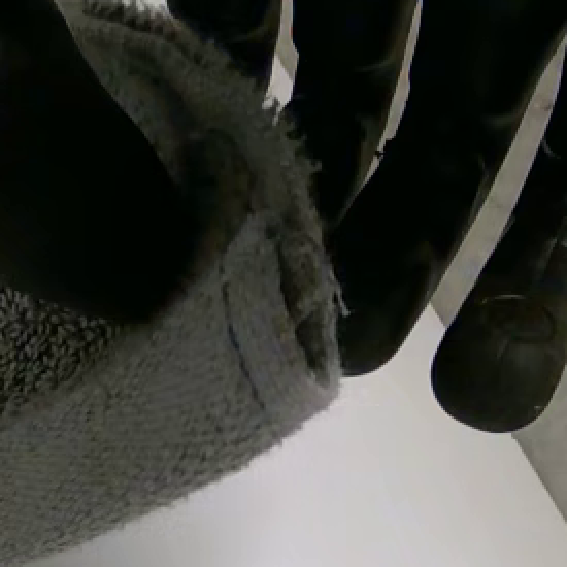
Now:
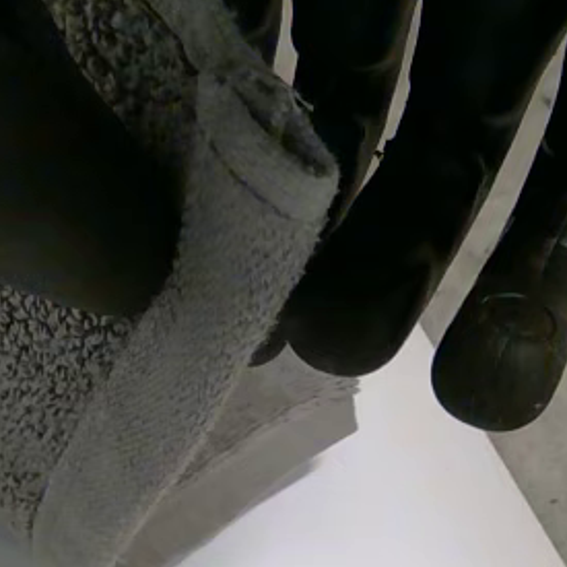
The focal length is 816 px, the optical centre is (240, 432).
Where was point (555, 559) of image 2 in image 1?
out of view
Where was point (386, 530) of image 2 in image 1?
out of view
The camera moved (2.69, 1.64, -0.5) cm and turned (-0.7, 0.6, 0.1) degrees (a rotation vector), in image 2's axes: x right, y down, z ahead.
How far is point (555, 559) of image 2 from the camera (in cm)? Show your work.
In image 1: out of view, so can't triangulate
Estimated depth ≈ 62.5 cm
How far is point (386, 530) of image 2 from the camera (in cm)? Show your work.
In image 1: out of view, so can't triangulate
Estimated depth ≈ 42.0 cm
